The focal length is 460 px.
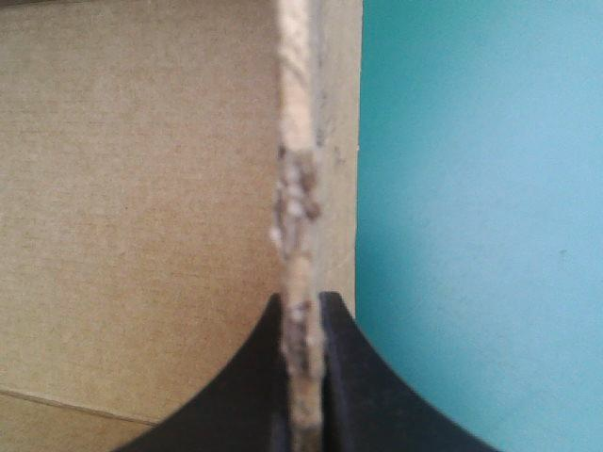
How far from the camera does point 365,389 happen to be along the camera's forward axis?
0.077 metres

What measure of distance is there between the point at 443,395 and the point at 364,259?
0.314 ft

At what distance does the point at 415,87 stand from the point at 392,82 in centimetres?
1.7

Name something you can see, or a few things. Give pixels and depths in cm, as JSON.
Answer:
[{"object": "teal-green cover", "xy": [471, 188], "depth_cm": 31.0}]

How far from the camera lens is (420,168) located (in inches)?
12.70

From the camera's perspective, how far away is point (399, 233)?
0.317 m

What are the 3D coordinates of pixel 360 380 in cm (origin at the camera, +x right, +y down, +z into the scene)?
(1.0, 3.0, 7.9)

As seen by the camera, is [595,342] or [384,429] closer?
[384,429]

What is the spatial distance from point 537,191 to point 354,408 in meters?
0.272

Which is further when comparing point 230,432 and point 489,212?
point 489,212

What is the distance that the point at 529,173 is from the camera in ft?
0.992

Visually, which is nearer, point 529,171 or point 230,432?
point 230,432

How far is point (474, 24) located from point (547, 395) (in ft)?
0.813

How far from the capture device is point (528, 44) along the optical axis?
0.320 m

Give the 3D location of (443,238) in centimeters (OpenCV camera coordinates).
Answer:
(9.4, 2.3, 30.8)

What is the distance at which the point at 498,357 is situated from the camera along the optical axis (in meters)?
0.284

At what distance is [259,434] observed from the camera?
0.204ft

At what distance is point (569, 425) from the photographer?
267 millimetres
